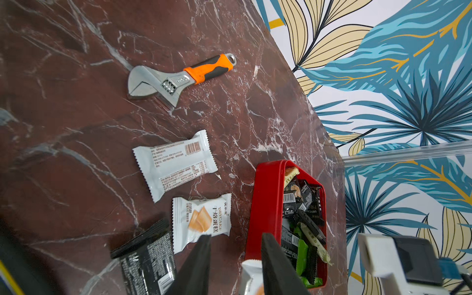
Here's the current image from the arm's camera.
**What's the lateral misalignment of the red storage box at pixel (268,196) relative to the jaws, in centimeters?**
Roughly 5.4 centimeters right for the red storage box at pixel (268,196).

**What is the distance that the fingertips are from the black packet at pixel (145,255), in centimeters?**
I'd put it at 11.6 centimeters.

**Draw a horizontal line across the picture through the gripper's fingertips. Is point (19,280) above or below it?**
In the picture, point (19,280) is below the gripper's fingertips.

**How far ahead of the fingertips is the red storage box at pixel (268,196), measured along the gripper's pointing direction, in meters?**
0.145 meters along the approach axis.

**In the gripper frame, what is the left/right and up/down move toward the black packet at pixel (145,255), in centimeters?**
The sideways and vertical offset from the gripper's axis to the black packet at pixel (145,255) is 8.6 centimeters left and 6.9 centimeters down.

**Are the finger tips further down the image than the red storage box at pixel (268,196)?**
Yes.

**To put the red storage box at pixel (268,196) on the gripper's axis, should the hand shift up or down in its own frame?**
For pointing at the red storage box at pixel (268,196), the required vertical shift in the gripper's frame is down.

